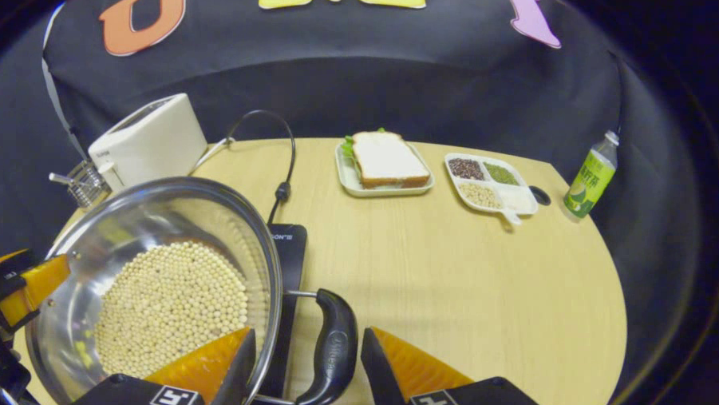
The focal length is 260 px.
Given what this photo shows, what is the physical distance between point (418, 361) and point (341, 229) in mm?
246

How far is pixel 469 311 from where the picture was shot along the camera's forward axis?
252 millimetres

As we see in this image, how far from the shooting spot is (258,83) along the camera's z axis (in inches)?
20.04

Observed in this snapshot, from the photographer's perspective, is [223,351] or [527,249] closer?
[223,351]

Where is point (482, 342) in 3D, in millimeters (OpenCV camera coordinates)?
(144, 162, 220)

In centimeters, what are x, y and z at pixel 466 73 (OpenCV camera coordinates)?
(27.0, -35.6, 50.8)

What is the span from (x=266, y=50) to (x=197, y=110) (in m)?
0.248

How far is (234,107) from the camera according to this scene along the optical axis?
54.0 centimetres

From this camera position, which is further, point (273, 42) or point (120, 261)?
point (273, 42)

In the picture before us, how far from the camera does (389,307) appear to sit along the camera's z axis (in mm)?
253

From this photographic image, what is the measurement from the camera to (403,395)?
2.79 inches

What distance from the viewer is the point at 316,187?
39.9 cm

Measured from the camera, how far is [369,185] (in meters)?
0.374

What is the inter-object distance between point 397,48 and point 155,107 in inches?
20.85

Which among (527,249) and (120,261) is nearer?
(120,261)

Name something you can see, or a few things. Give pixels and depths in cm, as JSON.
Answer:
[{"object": "table", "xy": [477, 293], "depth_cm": 27.0}, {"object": "induction cooktop", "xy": [290, 250], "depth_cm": 23.9}]

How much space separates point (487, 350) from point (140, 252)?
40.2 cm

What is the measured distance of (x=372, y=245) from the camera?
1.043 feet
